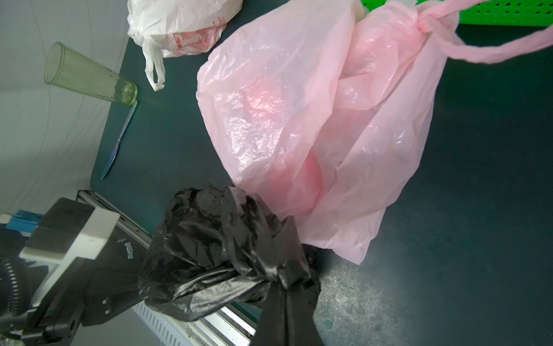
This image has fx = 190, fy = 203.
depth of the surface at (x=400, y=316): 22.2 centimeters
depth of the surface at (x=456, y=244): 20.9 centimeters
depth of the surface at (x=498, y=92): 21.0 centimeters
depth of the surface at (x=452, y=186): 21.7 centimeters
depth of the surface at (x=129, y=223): 45.0 centimeters
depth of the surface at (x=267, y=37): 13.8 centimeters
